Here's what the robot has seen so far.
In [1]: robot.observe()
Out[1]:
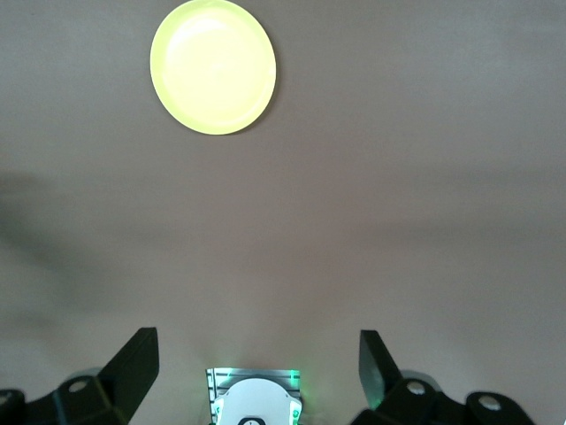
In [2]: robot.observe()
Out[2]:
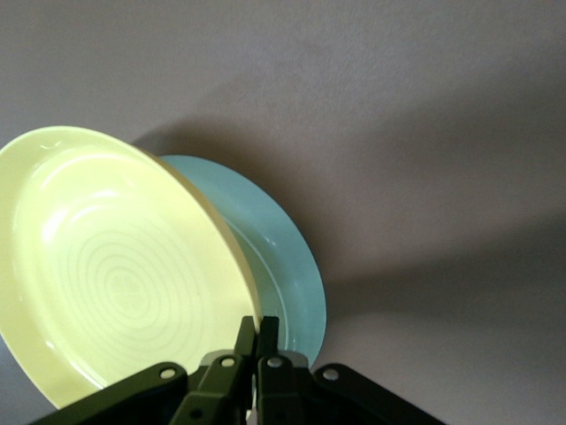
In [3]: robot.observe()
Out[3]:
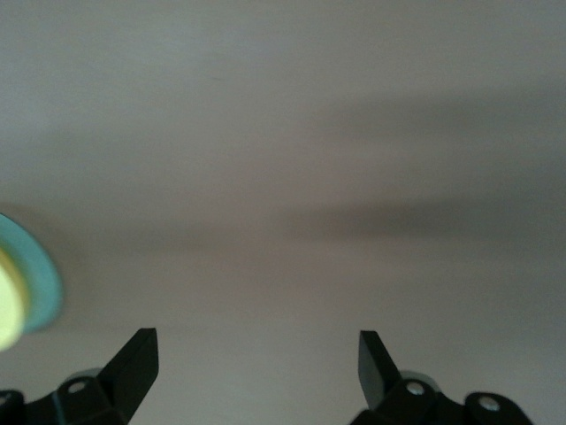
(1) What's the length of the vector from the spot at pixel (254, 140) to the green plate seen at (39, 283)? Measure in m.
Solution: Straight line: 0.31 m.
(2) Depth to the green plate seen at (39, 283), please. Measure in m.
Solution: It's about 0.40 m away.
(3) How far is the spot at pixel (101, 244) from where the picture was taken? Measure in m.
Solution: Looks like 0.38 m.
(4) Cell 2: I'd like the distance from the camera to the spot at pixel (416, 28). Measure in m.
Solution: The camera is 0.14 m from the spot at pixel (416, 28).
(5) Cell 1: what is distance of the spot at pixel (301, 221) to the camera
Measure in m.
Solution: Approximately 0.59 m.
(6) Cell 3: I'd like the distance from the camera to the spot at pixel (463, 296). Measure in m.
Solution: It's about 0.35 m away.
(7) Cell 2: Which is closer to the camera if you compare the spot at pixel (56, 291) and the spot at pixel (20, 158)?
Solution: The spot at pixel (20, 158).
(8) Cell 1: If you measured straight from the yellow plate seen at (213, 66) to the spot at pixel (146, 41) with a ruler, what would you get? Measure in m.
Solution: Just about 0.11 m.
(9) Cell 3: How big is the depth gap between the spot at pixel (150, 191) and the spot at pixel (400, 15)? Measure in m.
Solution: The spot at pixel (150, 191) is 0.09 m farther back.
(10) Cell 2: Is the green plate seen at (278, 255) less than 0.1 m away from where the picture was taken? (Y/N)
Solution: N
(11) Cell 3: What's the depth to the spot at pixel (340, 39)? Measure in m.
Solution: I'd say 0.27 m.
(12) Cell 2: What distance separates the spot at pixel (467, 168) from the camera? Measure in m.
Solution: Looks like 0.15 m.
